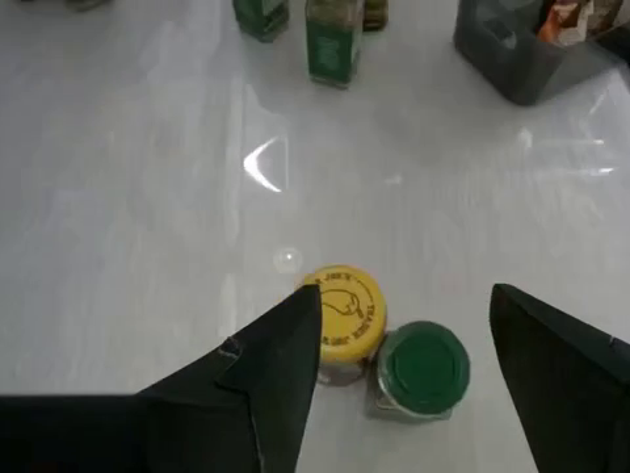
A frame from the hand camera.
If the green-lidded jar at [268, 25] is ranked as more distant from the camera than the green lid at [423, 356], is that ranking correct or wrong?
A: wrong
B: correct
B
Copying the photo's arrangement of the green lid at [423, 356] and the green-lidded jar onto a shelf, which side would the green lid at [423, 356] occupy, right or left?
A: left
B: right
B
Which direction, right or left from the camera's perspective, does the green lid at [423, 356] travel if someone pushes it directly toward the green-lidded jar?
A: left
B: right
A
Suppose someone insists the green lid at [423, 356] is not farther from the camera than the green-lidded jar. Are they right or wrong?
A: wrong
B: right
B
